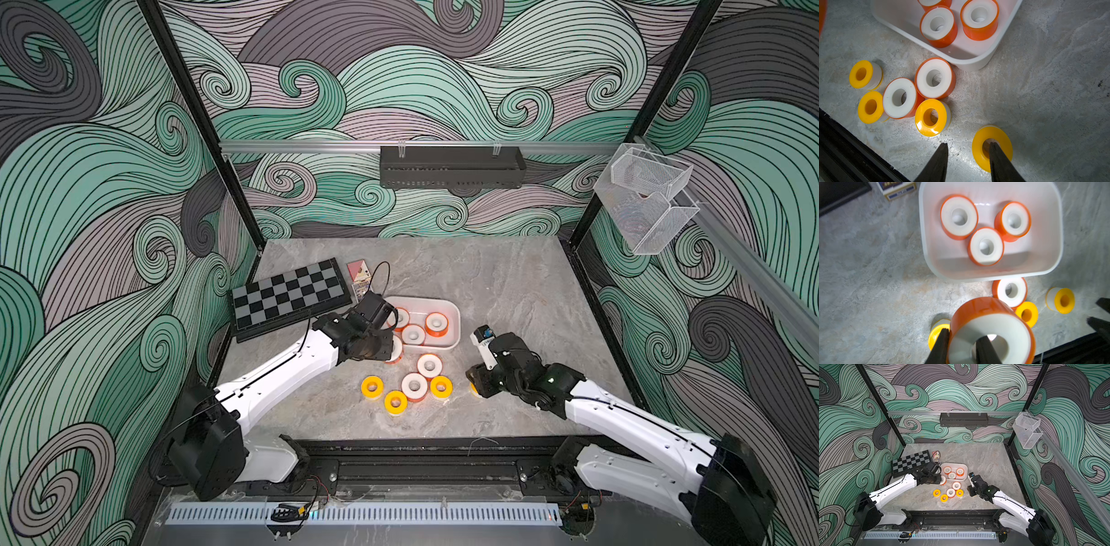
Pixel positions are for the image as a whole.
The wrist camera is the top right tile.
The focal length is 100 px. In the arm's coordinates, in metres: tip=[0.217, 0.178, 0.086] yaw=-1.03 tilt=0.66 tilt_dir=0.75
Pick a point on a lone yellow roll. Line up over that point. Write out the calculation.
Lone yellow roll: at (1006, 149)
Spot straight below the gripper: (974, 130)
Gap right in the picture ≈ 0.047 m
Gap up in the picture ≈ -0.018 m
Picture right, in the arm's axes = (cos(yaw), sin(yaw)) = (cos(-1.03), sin(-1.03)) = (0.515, -0.857)
Picture up, in the arm's axes = (-sin(yaw), cos(yaw)) = (0.857, 0.515)
Move = gap right · picture right + gap up · picture up = 0.047 · (0.515, -0.857) + (-0.018) · (0.857, 0.515) = (0.009, -0.050) m
Goal = tip + move = (0.217, 0.178) + (0.009, -0.050) = (0.226, 0.128) m
Length of the move = √(0.009² + (-0.050)²) = 0.051 m
Already lined up (within 0.02 m)? 0.051 ≥ 0.02, so no
